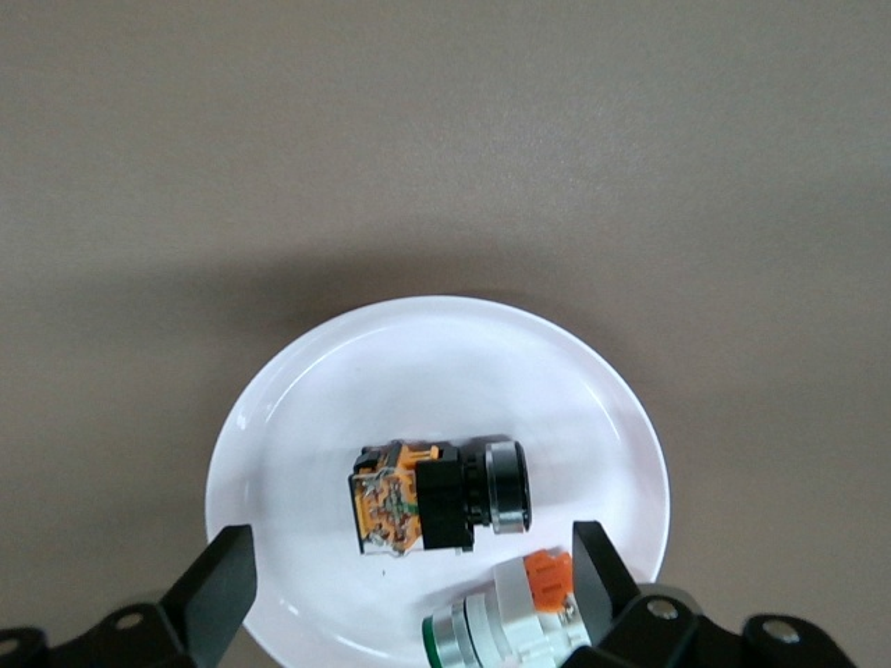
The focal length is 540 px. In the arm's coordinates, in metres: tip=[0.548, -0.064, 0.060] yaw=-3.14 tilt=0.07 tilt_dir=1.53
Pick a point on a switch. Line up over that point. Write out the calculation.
Switch: at (439, 496)
Where the gripper would land: (419, 472)
Offset right in the image: about 0.008 m
Offset up in the image: about -0.007 m
Image right, in the arm's axes = (cos(yaw), sin(yaw)) = (cos(-3.14), sin(-3.14)) = (-1.000, -0.002)
Image up, in the arm's axes = (-sin(yaw), cos(yaw)) = (0.002, -1.000)
Move = offset right * image right + offset up * image up = 0.008 * (-1.000, -0.002) + (-0.007) * (0.002, -1.000) = (-0.008, 0.007) m
New position = tip + move = (0.548, -0.064) + (-0.008, 0.007) = (0.540, -0.057) m
Length of the move = sqrt((-0.008)^2 + 0.007^2) = 0.011 m
Already lined up (within 0.02 m)? 0.011 < 0.02, so yes
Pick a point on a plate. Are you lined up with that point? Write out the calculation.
Plate: at (418, 369)
Where the gripper would land: (419, 472)
Offset right in the image: about -0.001 m
Offset up in the image: about 0.036 m
Image right, in the arm's axes = (cos(yaw), sin(yaw)) = (cos(-3.14), sin(-3.14)) = (-1.000, -0.002)
Image up, in the arm's axes = (-sin(yaw), cos(yaw)) = (0.002, -1.000)
Move = offset right * image right + offset up * image up = -0.001 * (-1.000, -0.002) + 0.036 * (0.002, -1.000) = (0.001, -0.036) m
New position = tip + move = (0.548, -0.064) + (0.001, -0.036) = (0.549, -0.100) m
Length of the move = sqrt(0.001^2 + (-0.036)^2) = 0.036 m
Lined up (within 0.02 m)? 0.036 >= 0.02, so no
